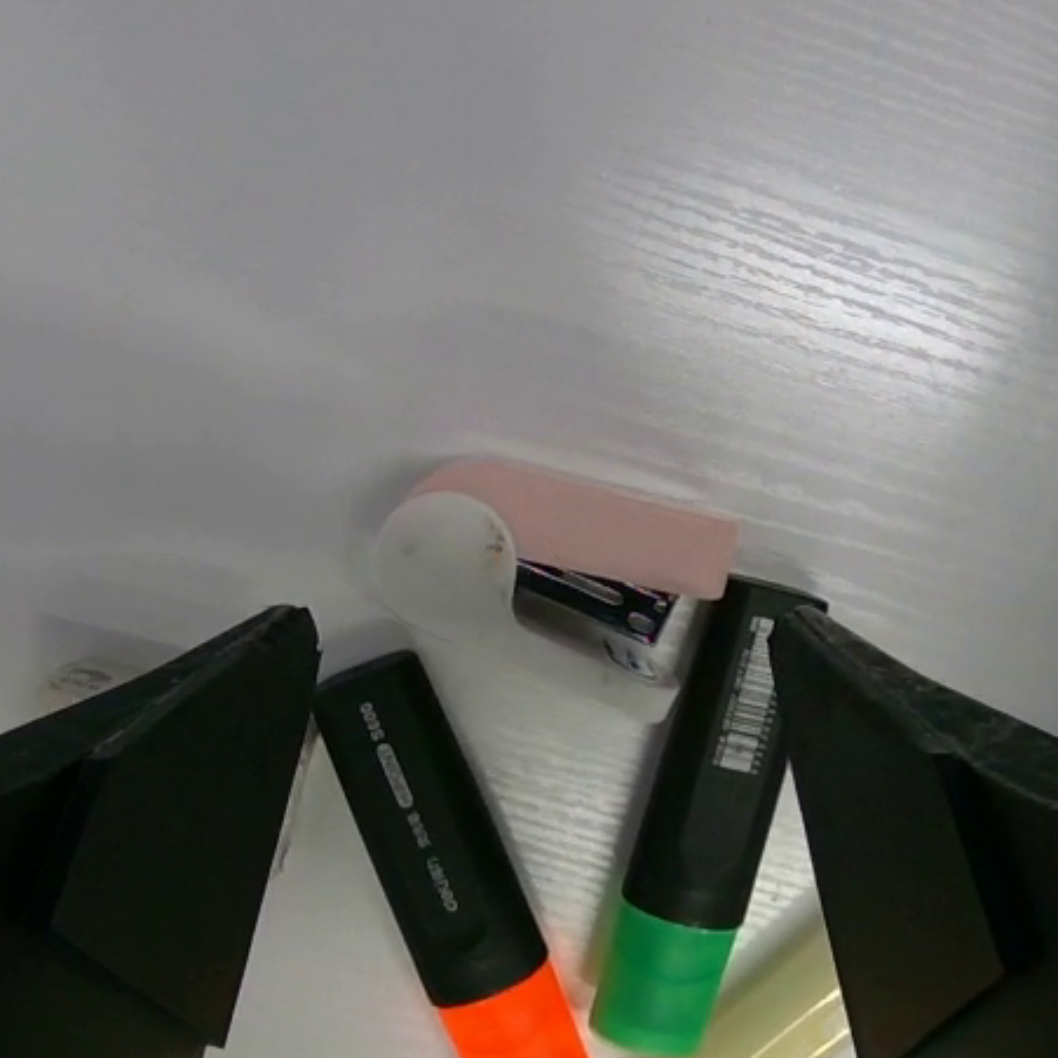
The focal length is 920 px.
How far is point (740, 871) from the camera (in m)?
0.190
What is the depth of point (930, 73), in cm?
18.1
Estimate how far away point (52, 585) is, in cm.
18.3
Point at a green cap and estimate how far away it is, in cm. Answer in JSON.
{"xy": [660, 979], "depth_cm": 19.2}
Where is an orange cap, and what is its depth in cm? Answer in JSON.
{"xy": [519, 1028], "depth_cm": 19.2}
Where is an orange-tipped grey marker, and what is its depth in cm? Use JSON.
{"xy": [453, 887], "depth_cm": 18.6}
